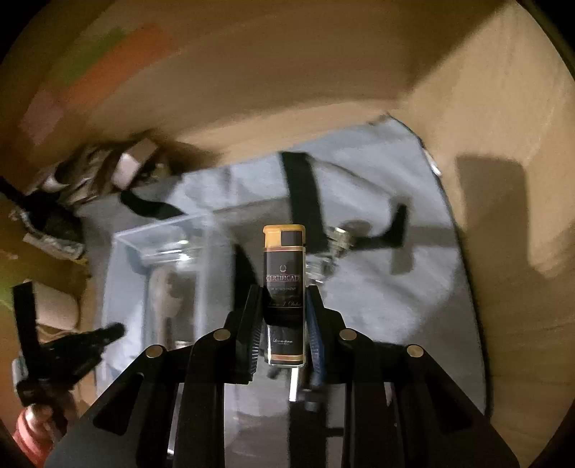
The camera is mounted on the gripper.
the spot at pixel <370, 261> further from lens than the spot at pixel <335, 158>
Nope
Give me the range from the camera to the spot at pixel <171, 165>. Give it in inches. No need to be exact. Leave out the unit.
13
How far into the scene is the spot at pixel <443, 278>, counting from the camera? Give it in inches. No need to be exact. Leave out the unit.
7
